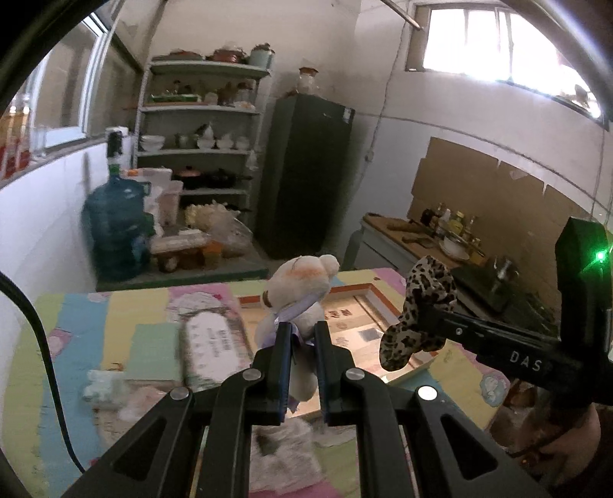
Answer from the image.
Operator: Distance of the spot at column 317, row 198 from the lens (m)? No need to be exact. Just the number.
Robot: 2.0
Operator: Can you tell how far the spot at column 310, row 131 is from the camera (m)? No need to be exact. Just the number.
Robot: 1.6
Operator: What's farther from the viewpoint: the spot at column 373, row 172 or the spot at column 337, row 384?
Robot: spot at column 373, row 172
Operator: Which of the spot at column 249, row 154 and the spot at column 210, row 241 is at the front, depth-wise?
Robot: spot at column 210, row 241
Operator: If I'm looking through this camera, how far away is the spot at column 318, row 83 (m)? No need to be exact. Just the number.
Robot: 1.9
